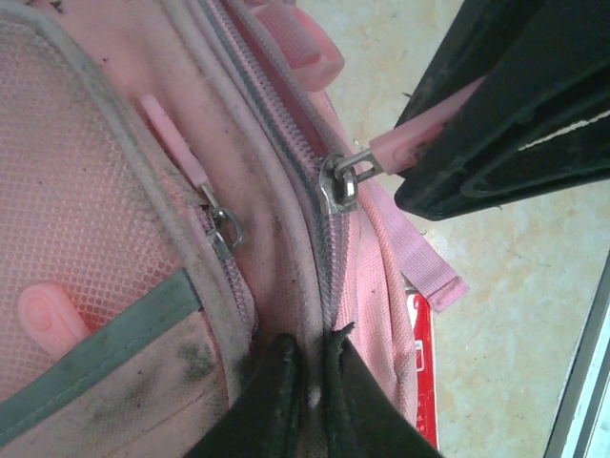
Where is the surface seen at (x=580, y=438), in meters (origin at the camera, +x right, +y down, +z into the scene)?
(0.190, 0.143, 0.253)

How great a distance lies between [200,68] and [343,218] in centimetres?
5.7

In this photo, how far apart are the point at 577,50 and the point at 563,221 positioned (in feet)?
0.872

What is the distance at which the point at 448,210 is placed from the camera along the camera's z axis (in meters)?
0.081

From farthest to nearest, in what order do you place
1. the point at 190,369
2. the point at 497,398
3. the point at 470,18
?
the point at 497,398
the point at 190,369
the point at 470,18

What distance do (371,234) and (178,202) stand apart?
53 millimetres

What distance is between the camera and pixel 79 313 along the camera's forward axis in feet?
0.341

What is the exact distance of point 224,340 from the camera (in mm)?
92

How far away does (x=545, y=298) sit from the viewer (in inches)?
10.11

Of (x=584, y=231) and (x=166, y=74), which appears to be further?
(x=584, y=231)

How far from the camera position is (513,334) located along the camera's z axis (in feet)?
0.821

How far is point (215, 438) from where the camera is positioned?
0.054m

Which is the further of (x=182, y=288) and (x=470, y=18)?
(x=182, y=288)

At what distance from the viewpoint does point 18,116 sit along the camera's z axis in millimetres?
112

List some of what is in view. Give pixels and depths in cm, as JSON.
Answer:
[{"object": "pink strap", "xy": [419, 262], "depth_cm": 23.1}]

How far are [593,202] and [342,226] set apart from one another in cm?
26.7

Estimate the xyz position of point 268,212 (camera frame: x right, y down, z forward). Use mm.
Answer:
(-9, -4, 97)

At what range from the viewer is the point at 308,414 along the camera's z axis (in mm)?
82
